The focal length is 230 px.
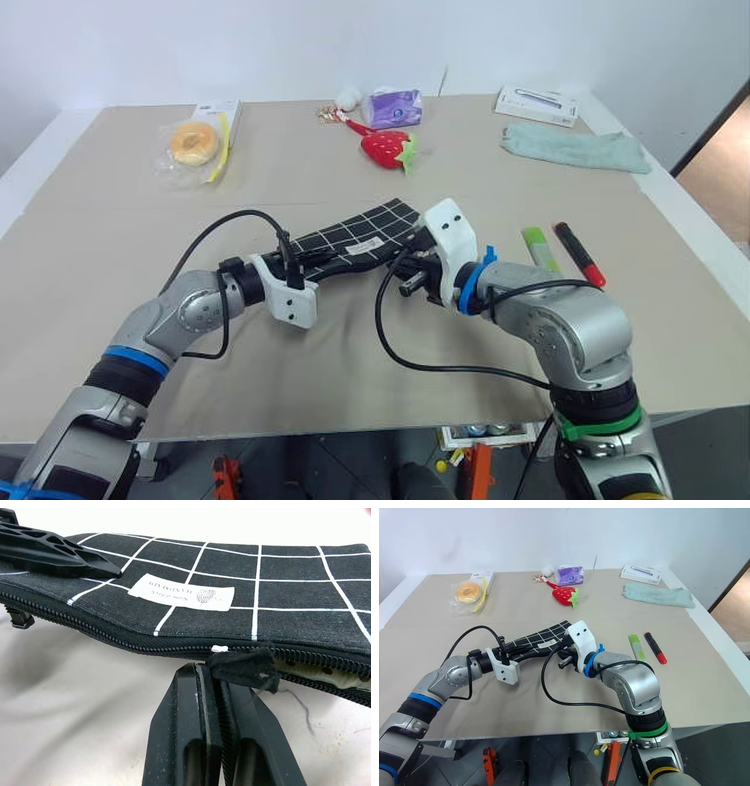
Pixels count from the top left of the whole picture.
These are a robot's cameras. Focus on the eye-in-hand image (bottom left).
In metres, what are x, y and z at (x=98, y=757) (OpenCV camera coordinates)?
(-0.053, 0.070, 0.145)

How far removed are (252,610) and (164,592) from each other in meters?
0.048

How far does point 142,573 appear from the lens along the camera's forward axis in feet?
0.450

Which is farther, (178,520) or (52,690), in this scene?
(178,520)

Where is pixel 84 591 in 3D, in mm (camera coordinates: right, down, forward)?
(-49, -29, 115)

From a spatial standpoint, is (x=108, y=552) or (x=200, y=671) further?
(x=108, y=552)

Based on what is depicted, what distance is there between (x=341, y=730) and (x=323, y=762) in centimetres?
2.4

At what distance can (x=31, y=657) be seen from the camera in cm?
19.1

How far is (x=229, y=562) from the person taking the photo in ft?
0.485

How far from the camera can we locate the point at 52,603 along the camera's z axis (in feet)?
0.348

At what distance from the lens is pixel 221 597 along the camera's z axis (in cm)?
11.9

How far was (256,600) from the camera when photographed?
11.4 cm

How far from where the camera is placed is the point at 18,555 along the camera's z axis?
12.8 cm

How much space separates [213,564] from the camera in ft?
0.480

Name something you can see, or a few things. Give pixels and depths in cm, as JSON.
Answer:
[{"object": "grid pouch", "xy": [232, 577], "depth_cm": 13.4}]

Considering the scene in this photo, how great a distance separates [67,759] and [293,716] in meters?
0.148

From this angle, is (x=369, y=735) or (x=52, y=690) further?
(x=52, y=690)

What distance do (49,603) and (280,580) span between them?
12.2 cm
